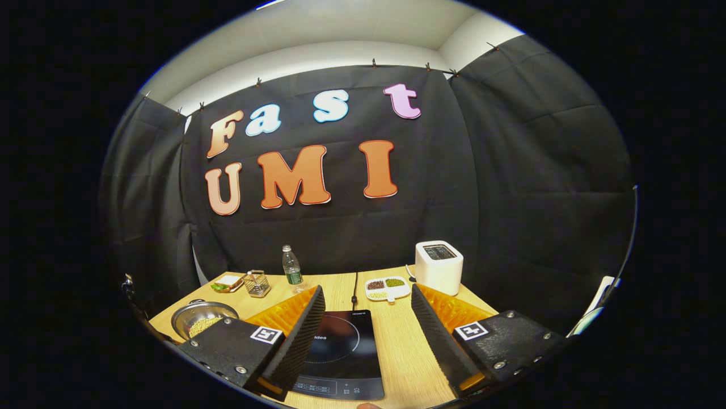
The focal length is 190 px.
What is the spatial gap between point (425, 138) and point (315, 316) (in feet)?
3.226

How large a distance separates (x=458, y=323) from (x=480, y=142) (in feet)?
3.544

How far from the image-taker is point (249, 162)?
80.8cm

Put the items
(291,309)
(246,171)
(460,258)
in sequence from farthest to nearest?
(246,171), (460,258), (291,309)

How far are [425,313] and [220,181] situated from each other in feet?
3.683

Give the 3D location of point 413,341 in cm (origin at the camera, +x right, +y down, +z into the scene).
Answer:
(11.8, 36.2, 31.3)

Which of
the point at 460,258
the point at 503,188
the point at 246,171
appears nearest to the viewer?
the point at 460,258

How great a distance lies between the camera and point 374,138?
33.78 inches

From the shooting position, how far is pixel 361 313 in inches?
16.37

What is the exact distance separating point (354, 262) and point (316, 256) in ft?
0.642

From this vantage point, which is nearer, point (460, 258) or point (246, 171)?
point (460, 258)

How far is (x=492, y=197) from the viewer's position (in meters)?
0.782

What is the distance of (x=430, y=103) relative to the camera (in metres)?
0.868

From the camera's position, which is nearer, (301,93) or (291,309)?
(291,309)

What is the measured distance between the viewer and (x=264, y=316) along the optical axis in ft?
0.266

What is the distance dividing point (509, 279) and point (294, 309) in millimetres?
976

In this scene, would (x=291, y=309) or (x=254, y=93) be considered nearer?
(x=291, y=309)

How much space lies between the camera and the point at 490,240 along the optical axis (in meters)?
0.785

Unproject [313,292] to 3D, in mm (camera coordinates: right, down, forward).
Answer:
(-42, 78, 130)

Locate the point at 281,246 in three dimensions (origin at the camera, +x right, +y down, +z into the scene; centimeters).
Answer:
(-43.3, 22.2, 85.9)

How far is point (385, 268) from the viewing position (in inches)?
34.94

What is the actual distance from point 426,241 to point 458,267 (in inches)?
17.59

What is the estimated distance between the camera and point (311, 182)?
84.2 cm
